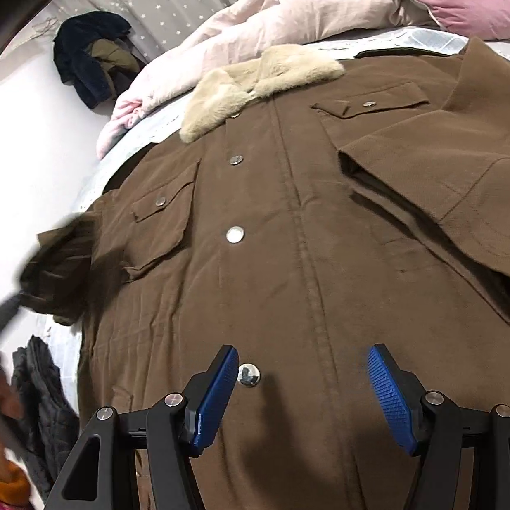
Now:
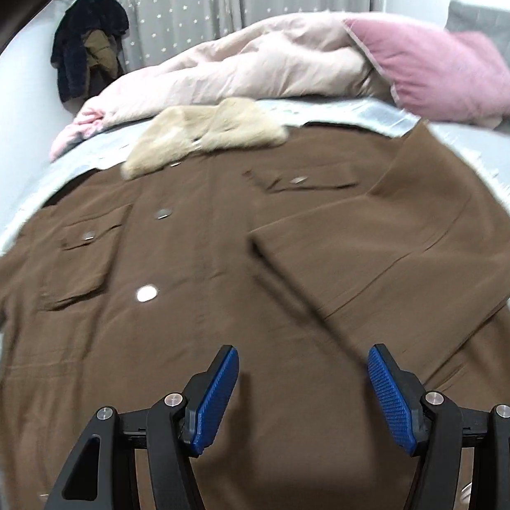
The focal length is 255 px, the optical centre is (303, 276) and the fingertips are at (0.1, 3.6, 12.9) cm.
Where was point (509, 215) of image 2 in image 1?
out of view
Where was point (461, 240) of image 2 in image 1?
out of view
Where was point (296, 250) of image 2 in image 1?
[389, 161]
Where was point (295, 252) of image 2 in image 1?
[388, 164]
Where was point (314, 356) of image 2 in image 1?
[429, 267]
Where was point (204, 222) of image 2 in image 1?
[282, 157]
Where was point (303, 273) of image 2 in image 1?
[402, 183]
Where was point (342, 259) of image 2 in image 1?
[438, 166]
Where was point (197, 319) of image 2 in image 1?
[298, 247]
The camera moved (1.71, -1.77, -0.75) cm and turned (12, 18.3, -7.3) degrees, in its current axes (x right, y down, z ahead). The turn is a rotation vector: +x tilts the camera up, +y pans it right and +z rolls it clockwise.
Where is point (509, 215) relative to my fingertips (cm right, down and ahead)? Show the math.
Match in image 1: out of view, so can't triangulate
Depth by eye ≈ 19.9 cm
Right of the camera ≈ 22.2 cm
Down from the camera ≈ -6.6 cm
Offset = (right, down, depth) − fingertips = (22.2, -6.6, 19.9) − (0.1, 3.6, 12.9) = (22.1, -10.2, 7.0) cm
If I closed now, would that point be between the fingertips? no
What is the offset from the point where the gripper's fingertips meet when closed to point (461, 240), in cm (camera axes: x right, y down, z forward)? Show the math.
Match in image 1: out of view, so can't triangulate
Depth by eye ≈ 18.1 cm
Right of the camera ≈ 13.2 cm
Down from the camera ≈ -3.0 cm
Offset = (right, down, depth) − fingertips = (13.2, -3.0, 18.1) − (0.1, 3.6, 12.9) = (13.1, -6.6, 5.2) cm
If I closed now, would that point be between the fingertips? no
